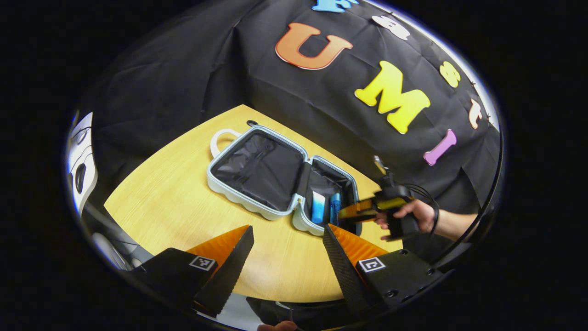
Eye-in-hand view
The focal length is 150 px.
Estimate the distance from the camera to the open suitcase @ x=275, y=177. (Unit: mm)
Roughly 385 mm from the viewpoint.

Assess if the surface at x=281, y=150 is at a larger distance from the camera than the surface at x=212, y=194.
yes

